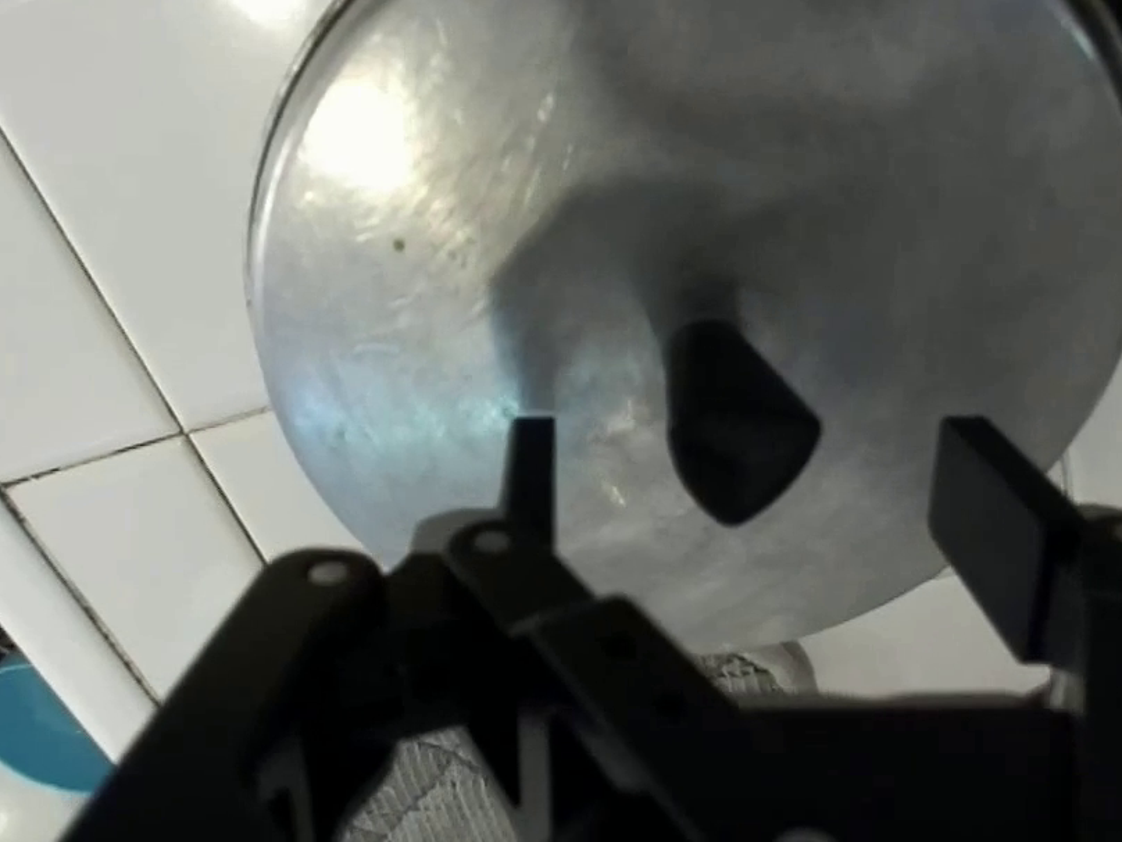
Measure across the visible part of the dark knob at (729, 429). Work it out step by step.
Real size ≈ 2.8 cm
Edges: (665, 361), (785, 489)
Apparent size = sqrt((785 - 665)^2 + (489 - 361)^2) = 175 px
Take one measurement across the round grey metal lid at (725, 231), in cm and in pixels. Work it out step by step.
Real size ≈ 14.6 cm
Edges: (280, 104), (1121, 344)
Apparent size = sqrt((1121 - 280)^2 + (344 - 104)^2) = 875 px
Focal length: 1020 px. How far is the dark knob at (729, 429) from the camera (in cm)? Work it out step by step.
Depth = focal length * real size / apparent size = 1020 * 2.8 / 175 = 16.3 cm
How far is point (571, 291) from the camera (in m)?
0.169
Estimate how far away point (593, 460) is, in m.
0.185
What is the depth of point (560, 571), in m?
0.116
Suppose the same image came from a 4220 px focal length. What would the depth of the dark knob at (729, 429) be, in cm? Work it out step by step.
Depth = focal length * real size / apparent size = 4220 * 2.8 / 175 = 67.5 cm
